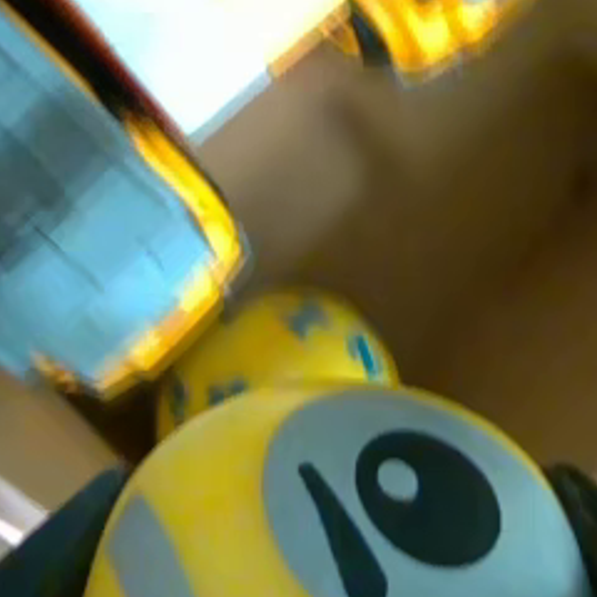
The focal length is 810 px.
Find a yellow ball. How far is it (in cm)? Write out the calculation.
Position in the image: (297, 337)
Endpoints: (165, 376), (369, 330)
Size in pixels = √((369 - 165)² + (376 - 330)²) = 209 px
Real size ≈ 5.2 cm
Distance from the camera = focal length × real size / size in pixels = 810 × 5.2 / 209 = 20.2 cm
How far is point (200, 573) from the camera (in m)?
0.065
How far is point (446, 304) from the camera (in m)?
0.268
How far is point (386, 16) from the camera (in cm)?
20.0
